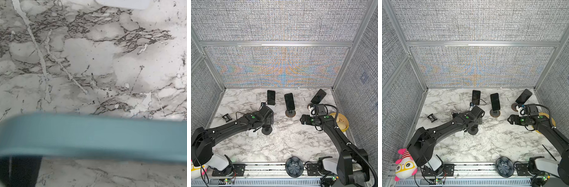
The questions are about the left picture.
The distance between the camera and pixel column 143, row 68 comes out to 22.0 cm.
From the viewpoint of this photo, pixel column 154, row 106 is 21.5 cm away.
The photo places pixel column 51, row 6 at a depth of 23.5 cm.
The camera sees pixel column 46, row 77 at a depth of 22.9 cm.
